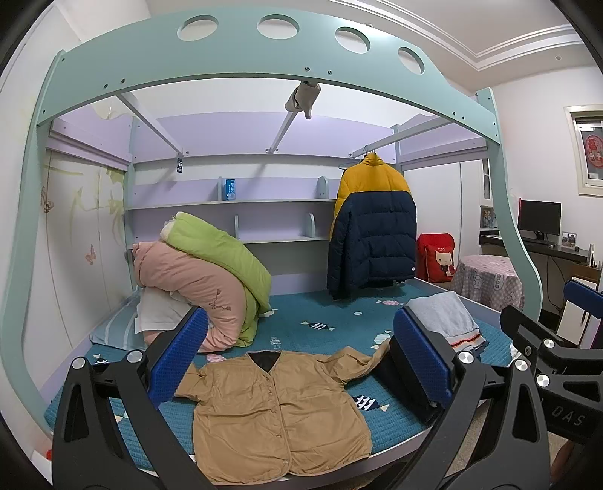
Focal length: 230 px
Report the depth value at the surface at 225,156.
130.5 centimetres
distance the surface at 337,328 and the surface at 133,345
97.3 centimetres
Of the two, the surface at 133,345 and the surface at 337,328, which one is farther back?
the surface at 337,328
delta depth the surface at 436,245 vs the surface at 274,60?
126.8 centimetres
Tell me: the surface at 308,118 or the surface at 191,72, which is nearer the camera?
the surface at 191,72
